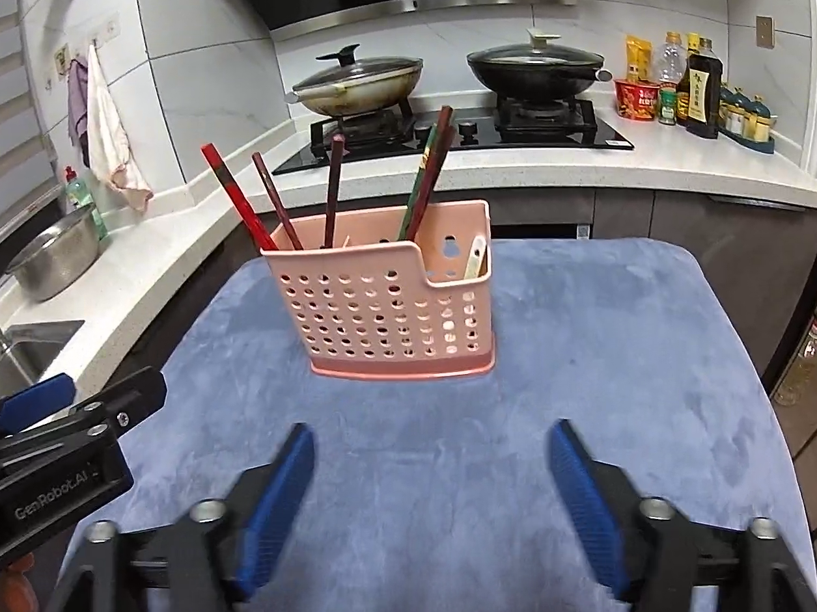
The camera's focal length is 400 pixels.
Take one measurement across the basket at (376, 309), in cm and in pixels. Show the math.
Physical span: about 15.9 cm
Opposite edges: (374, 209), (388, 379)
Span in pixels = sqrt((388 - 374)^2 + (379 - 209)^2) = 171 px
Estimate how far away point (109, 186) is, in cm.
70.7
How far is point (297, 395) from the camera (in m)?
0.383
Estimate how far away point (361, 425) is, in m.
0.347
